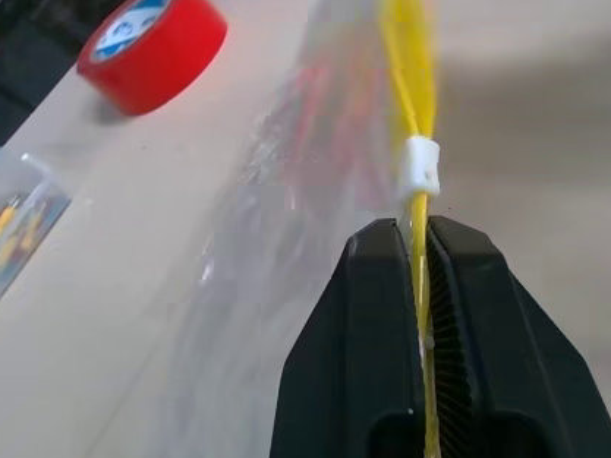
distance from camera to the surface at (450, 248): 7.8 centimeters
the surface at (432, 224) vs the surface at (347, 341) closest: The surface at (347, 341)
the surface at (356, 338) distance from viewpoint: 6.6 centimeters
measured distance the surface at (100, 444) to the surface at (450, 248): 20.6 centimeters
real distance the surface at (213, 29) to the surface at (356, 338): 38.2 centimeters
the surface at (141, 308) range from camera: 27.6 centimeters
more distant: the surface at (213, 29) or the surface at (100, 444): The surface at (213, 29)
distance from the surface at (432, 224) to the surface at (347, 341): 3.1 centimeters
